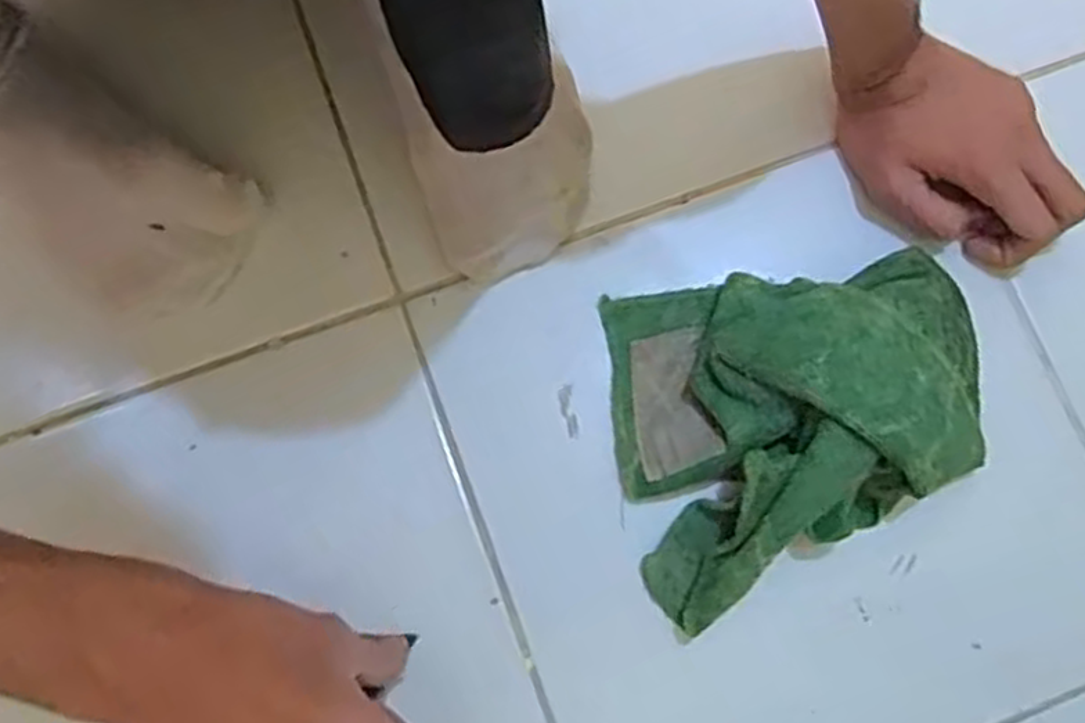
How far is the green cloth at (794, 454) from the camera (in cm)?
46.1
